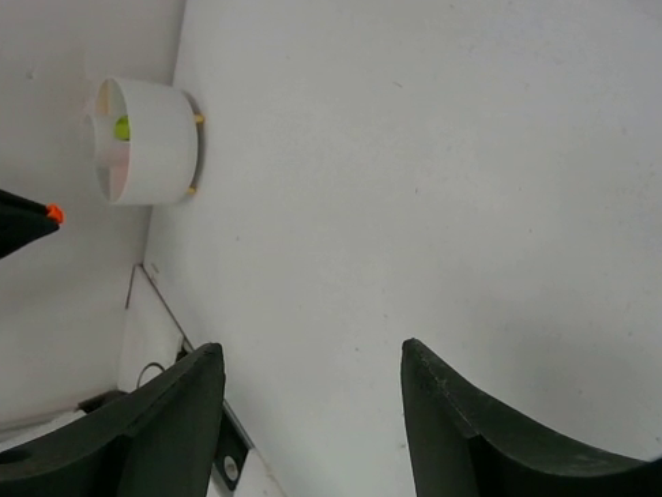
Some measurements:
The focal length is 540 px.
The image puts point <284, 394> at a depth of 54.5 centimetres.
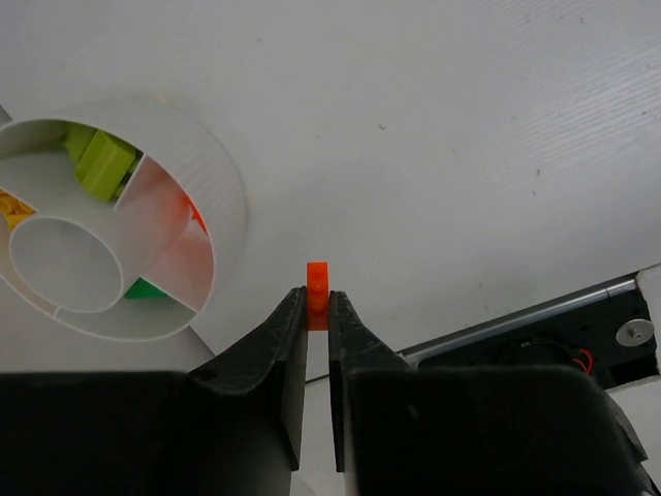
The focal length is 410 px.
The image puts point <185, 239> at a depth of 28.5 centimetres.
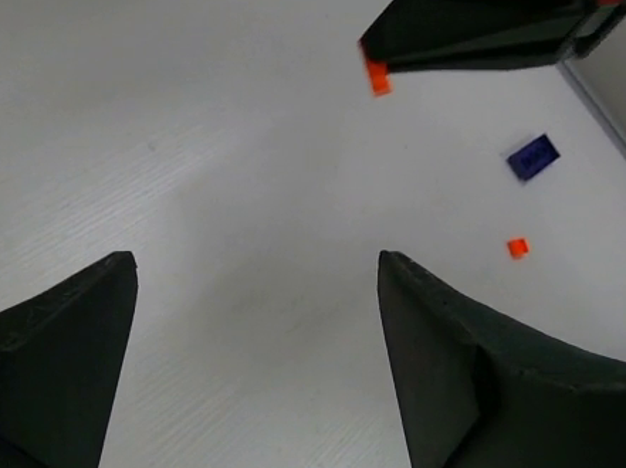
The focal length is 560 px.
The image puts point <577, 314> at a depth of 57.2 centimetres.
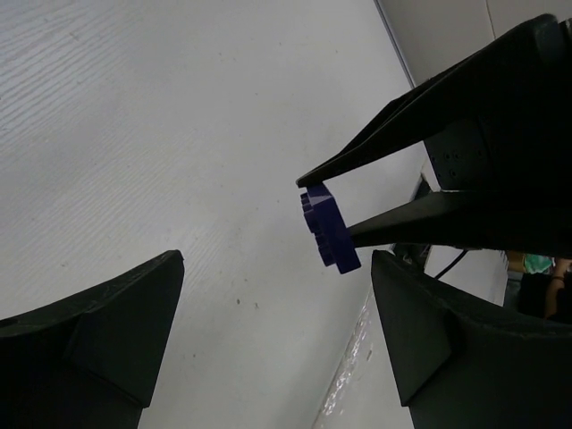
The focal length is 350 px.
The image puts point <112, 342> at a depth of 9.1 centimetres.
